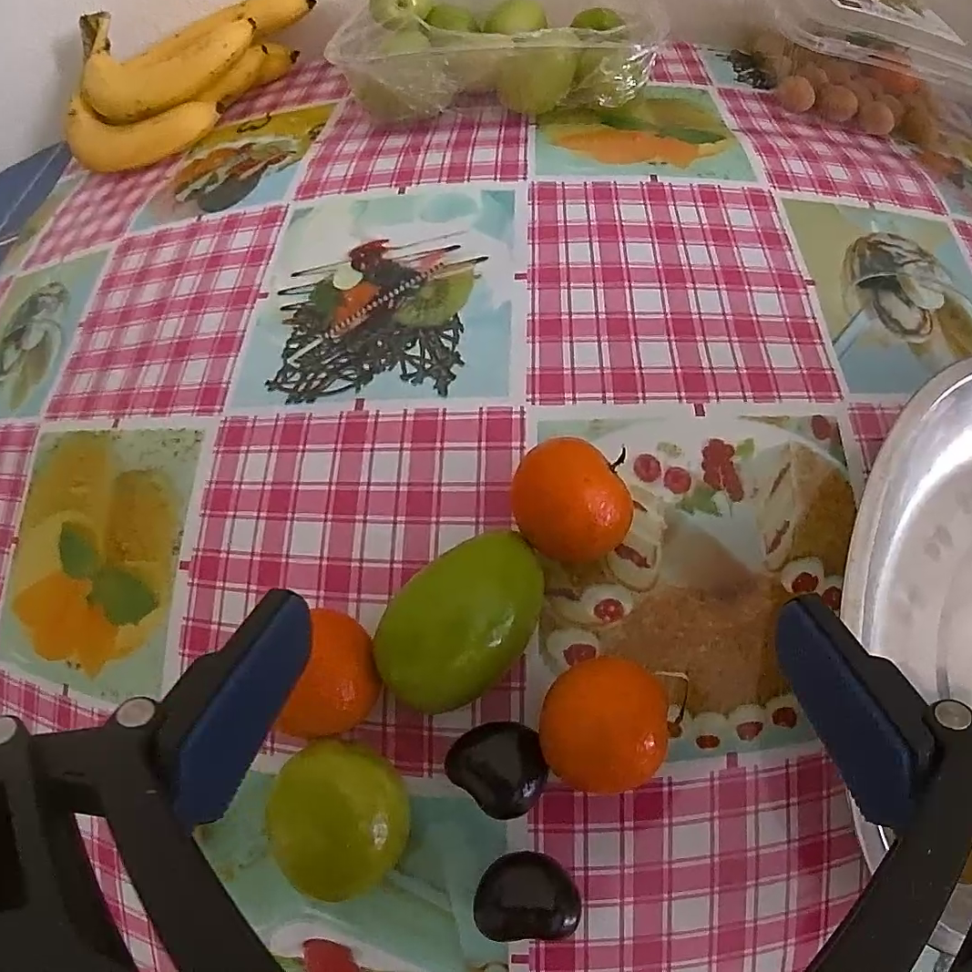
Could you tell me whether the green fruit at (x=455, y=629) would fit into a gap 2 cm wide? No.
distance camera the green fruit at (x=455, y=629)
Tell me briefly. Somewhere near 13.2 cm.
